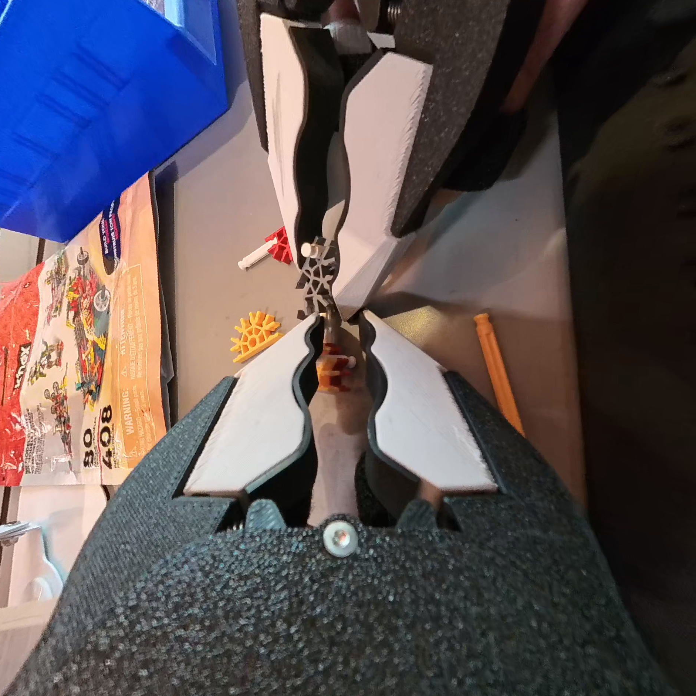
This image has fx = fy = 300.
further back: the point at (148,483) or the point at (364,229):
The point at (364,229)
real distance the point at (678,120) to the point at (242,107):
0.243 metres
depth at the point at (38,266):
0.359 metres
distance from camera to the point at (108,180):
0.263 metres
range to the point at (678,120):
0.091 metres
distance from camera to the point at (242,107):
0.218 metres
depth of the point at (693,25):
0.091 metres
